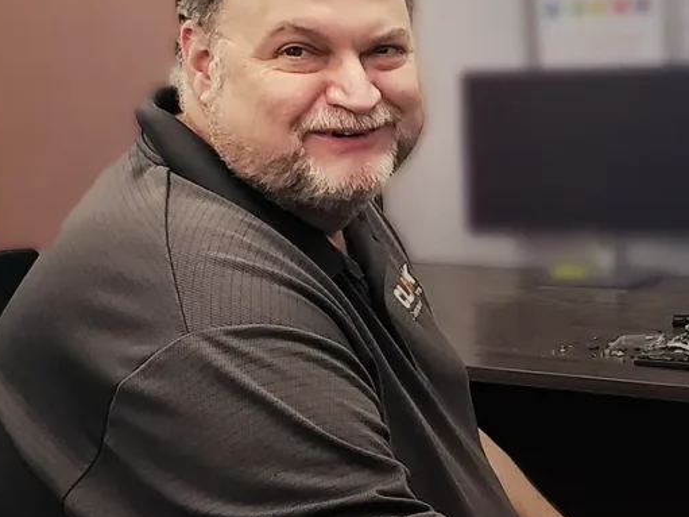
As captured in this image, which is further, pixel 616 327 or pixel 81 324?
pixel 616 327

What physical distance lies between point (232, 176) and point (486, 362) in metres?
0.84

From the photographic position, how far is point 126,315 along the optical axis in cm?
110

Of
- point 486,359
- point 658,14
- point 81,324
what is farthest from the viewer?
point 658,14

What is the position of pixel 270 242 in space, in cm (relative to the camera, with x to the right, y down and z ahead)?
(-6, -1, 117)

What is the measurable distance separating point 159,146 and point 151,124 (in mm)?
25

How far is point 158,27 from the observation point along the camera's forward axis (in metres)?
2.37

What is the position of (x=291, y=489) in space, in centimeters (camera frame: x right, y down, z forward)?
(-4, 17, 102)

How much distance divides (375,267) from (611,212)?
47.5 inches

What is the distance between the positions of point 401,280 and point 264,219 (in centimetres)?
27

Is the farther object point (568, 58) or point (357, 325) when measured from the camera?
point (568, 58)

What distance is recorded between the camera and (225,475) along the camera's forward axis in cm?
102

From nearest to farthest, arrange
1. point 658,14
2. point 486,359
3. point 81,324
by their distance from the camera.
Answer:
point 81,324 < point 486,359 < point 658,14

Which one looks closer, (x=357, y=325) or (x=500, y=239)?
(x=357, y=325)

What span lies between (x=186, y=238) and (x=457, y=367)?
0.44 meters

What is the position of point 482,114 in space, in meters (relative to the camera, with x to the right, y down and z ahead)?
(0.26, -0.28, 2.65)

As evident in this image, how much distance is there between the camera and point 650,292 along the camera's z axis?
2442mm

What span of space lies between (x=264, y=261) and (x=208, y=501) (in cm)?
22

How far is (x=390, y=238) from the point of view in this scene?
159cm

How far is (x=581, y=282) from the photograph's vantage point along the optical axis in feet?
8.33

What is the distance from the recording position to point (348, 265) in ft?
4.36

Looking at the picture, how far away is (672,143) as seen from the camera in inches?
95.3

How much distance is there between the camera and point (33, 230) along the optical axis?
2188 mm
